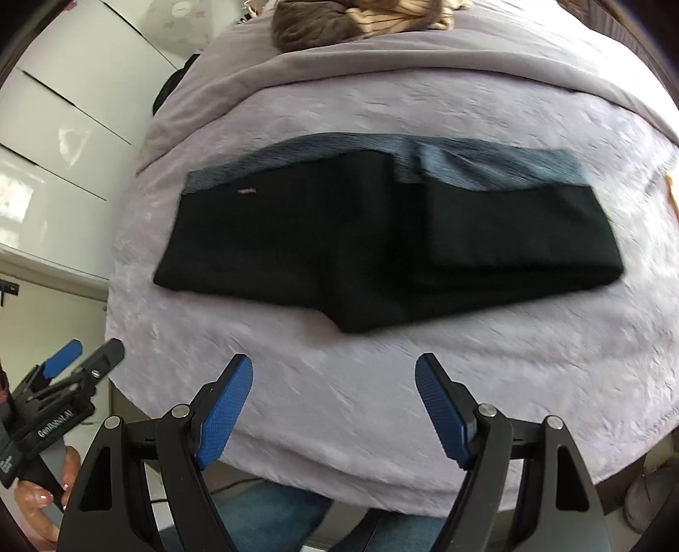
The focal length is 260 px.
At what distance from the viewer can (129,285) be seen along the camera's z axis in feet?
1.165

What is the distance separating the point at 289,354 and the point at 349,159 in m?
0.205

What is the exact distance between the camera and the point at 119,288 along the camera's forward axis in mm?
367

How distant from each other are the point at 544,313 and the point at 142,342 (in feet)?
1.664

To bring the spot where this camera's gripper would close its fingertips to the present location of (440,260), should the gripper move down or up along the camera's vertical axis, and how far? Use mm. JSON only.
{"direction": "up", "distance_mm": 58}

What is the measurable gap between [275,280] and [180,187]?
275mm

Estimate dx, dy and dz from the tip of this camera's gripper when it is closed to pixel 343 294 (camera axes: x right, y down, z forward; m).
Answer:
(0.006, -0.033, 0.088)

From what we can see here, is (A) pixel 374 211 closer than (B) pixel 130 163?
Yes

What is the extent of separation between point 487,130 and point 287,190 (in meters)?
0.253

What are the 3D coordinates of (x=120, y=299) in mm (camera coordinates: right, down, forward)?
(-390, 16, 359)

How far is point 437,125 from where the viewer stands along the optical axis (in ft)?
0.822

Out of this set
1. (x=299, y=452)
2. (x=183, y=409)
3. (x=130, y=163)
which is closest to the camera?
(x=183, y=409)

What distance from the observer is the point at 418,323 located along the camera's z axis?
0.215 metres

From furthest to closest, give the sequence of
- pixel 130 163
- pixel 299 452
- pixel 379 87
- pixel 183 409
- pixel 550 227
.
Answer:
pixel 130 163 → pixel 379 87 → pixel 299 452 → pixel 550 227 → pixel 183 409

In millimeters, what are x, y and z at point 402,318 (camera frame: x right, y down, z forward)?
(55, 22, 204)

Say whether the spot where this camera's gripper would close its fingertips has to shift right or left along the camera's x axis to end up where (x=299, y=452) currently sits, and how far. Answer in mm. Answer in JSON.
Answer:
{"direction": "left", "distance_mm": 34}

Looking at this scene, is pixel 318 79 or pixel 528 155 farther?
pixel 318 79

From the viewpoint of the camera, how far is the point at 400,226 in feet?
0.711

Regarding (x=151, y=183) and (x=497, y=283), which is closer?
(x=497, y=283)

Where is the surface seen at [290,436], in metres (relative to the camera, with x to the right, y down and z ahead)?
(-0.042, 0.140, 0.220)

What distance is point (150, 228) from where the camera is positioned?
363mm

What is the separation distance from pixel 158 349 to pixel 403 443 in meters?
0.330

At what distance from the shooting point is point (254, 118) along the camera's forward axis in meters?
0.333

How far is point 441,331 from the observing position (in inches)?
8.18

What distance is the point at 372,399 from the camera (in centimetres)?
21.0

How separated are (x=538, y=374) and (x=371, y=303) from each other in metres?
0.169

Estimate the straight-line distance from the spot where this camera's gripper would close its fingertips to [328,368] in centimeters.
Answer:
10.6
